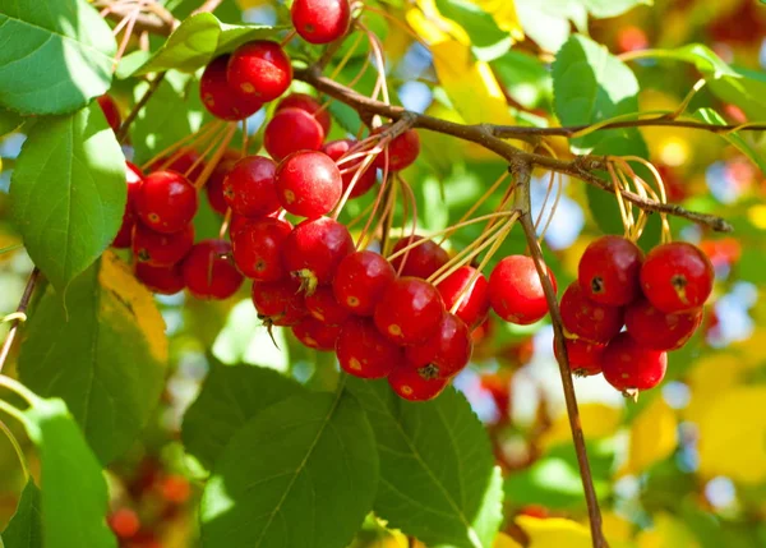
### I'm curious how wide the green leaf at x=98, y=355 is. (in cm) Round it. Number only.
3

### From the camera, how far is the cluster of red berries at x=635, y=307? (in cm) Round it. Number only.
24

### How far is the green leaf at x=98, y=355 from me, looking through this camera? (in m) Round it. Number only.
0.31

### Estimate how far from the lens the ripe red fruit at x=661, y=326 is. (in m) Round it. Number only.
0.23

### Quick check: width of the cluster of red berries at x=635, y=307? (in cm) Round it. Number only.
3

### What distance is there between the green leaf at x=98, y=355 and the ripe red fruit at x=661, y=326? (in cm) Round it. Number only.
14

